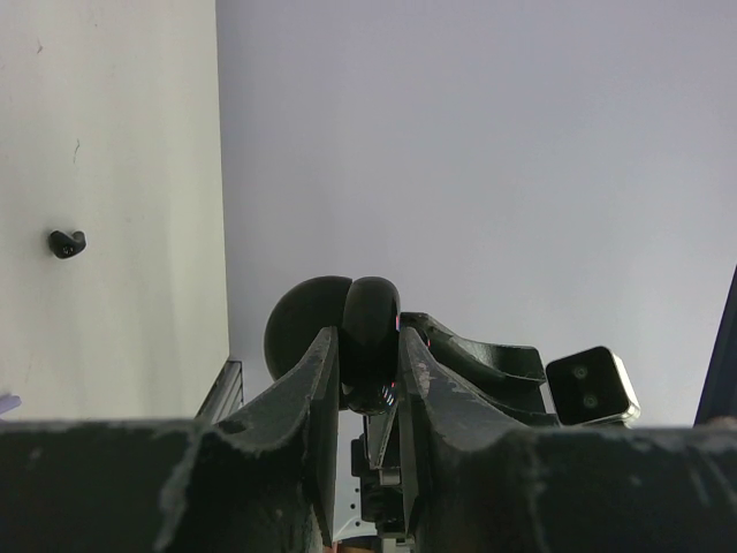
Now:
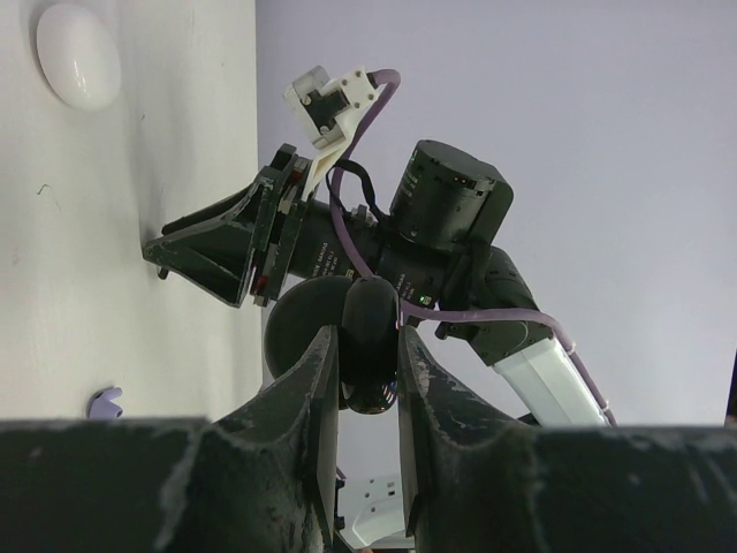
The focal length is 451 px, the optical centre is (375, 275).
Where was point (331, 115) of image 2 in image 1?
moved
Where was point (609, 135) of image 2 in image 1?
[609, 92]
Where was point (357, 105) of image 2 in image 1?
moved
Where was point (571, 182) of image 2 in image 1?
[565, 144]
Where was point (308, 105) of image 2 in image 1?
moved
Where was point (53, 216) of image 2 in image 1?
out of view
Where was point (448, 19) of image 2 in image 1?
out of view
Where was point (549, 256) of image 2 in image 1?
[537, 223]
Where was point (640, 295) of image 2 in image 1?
[628, 266]
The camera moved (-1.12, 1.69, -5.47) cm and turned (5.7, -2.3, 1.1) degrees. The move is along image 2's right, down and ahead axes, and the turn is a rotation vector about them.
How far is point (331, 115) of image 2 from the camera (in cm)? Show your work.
Same point in image 1: it moved, so can't triangulate
Estimated depth ≈ 26.3 cm
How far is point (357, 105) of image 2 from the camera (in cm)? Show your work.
Same point in image 1: it moved, so can't triangulate
Estimated depth ≈ 26.4 cm
